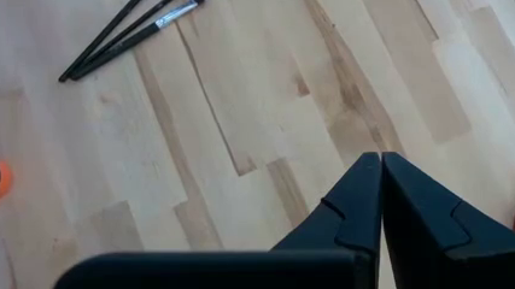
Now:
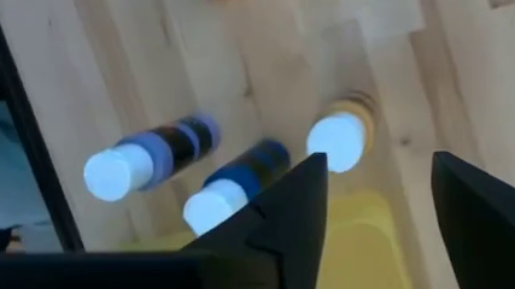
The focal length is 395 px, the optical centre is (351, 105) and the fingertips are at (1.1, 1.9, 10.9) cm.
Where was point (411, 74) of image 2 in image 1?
[178, 241]
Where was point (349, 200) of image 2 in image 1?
out of view
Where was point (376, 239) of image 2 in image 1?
out of view
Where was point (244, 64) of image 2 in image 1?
[9, 264]
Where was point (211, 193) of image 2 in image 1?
out of view
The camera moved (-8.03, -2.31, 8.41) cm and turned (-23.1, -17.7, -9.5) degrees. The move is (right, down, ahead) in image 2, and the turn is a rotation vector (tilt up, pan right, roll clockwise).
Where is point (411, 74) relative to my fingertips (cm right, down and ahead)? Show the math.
Match in image 1: (178, 241)
Lens distortion: small
Without the rotation = (178, 241) rotated by (23.1, 17.7, 9.5) degrees = (310, 55)
Shift in x = 310 - 411 = -101 px
Pixels from centre = 310 - 351 = -41 px
Depth = (focal length × move right - pixels from centre × move ahead) / shift = (395 × (-8.03) - (-41) × 8.41) / (-101) = (-3171.85 - (-344.81)) / (-101) = -2827.04 / (-101) = 28.0 cm
Right of the camera = (x - centre x) × depth / focal length = (411 - 351) × 28.0 / 395 = 4.3 cm
Down from the camera = (y - centre y) × depth / focal length = (74 - 105) × 28.0 / 395 = -2.2 cm
Offset = (right, down, depth) - fingertips = (4.3, -2.2, 28.0) - (1.1, 1.9, 10.9) = (3.2, -4.1, 17.1) cm
Between the fingers? no
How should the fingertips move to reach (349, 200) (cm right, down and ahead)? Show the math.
Match in image 1: out of view, so can't triangulate
Depth by eye ≈ 29.0 cm
Right of the camera = (x - centre x) × depth / focal length = (349 - 351) × 29.0 / 395 = -0.1 cm
Down from the camera = (y - centre y) × depth / focal length = (200 - 105) × 29.0 / 395 = 7.0 cm
Offset = (right, down, depth) - fingertips = (-0.1, 7.0, 29.0) - (1.1, 1.9, 10.9) = (-1.2, 5.1, 18.1) cm
Between the fingers? no
